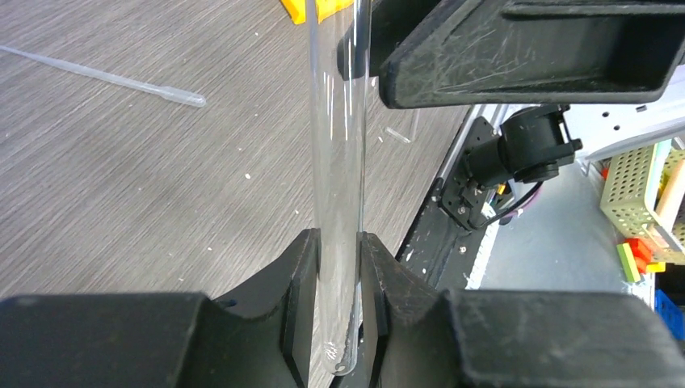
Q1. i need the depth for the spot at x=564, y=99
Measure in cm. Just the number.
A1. 10.0

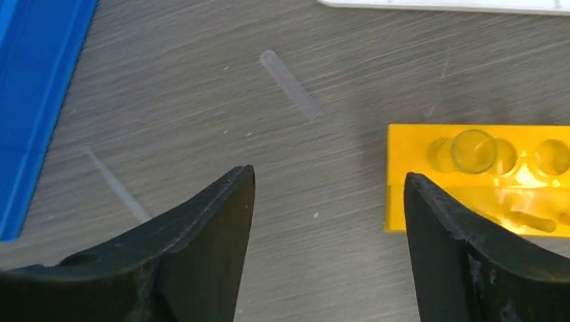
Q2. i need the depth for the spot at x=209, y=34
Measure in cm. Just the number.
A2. 41.1

